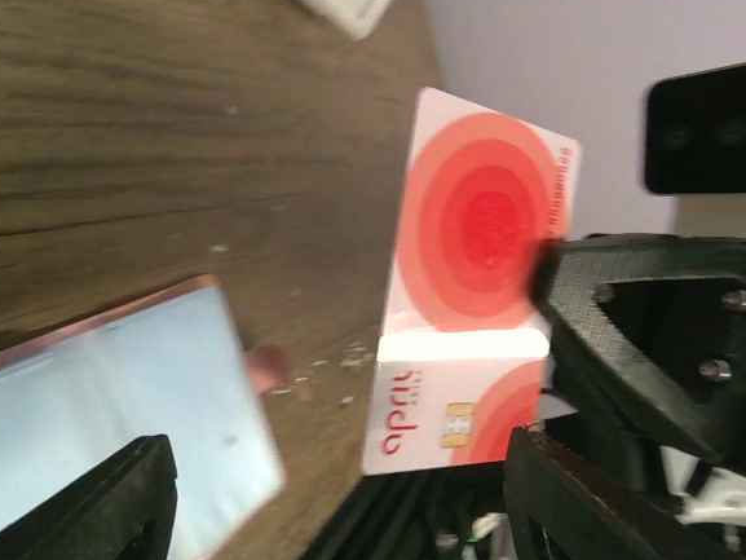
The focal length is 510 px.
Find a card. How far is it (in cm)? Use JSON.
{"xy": [489, 184], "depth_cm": 11.7}
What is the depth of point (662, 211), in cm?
59.6
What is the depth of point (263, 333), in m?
0.26
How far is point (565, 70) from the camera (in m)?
0.61
